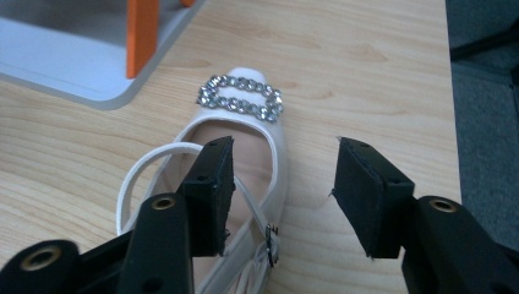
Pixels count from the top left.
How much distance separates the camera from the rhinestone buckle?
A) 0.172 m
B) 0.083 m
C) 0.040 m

A

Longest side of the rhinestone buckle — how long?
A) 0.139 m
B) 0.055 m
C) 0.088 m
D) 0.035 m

B

